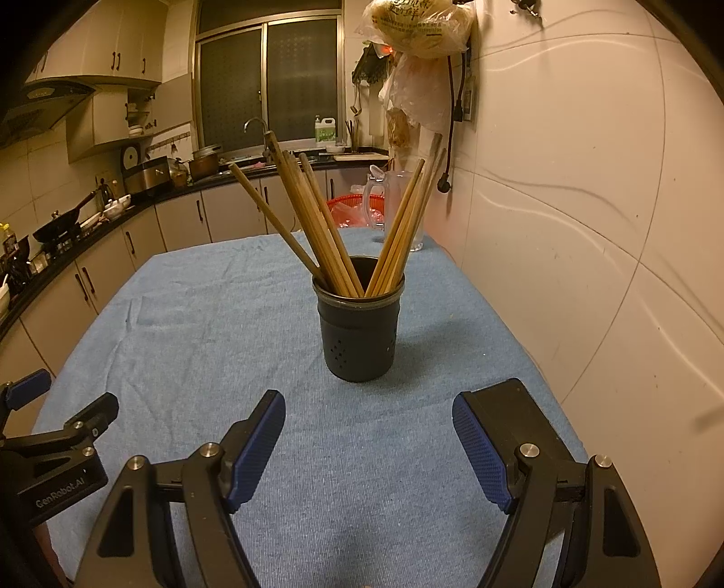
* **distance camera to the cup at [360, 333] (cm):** 23.5
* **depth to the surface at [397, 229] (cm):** 24.7
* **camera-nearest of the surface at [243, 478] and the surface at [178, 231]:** surface at [243, 478]
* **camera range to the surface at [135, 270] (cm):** 110.4
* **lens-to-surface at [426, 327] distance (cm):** 34.2
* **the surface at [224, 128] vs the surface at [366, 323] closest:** surface at [366, 323]
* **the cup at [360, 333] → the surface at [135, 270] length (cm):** 154.2
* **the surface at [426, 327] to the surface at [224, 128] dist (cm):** 219.4
